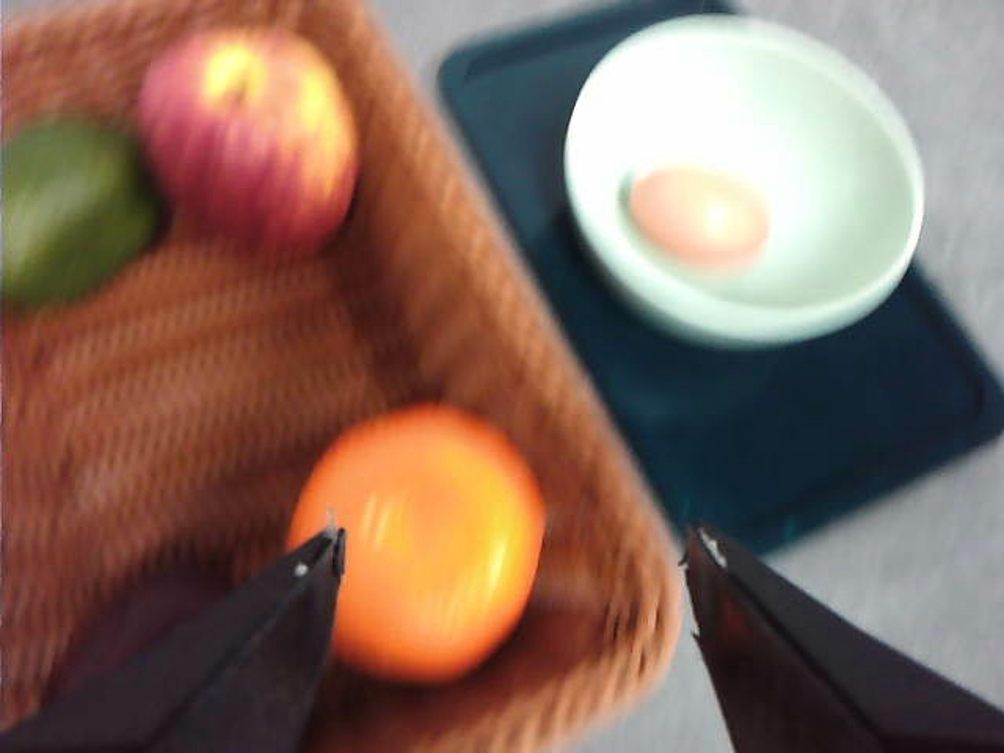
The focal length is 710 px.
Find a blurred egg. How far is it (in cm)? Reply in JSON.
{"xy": [697, 215], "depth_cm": 31.4}
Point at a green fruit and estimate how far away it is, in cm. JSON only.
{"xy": [61, 212], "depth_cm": 23.6}
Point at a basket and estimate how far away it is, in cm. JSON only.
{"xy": [457, 298], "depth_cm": 25.4}
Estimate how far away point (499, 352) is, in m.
0.241
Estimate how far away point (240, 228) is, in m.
0.254
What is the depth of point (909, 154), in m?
0.289
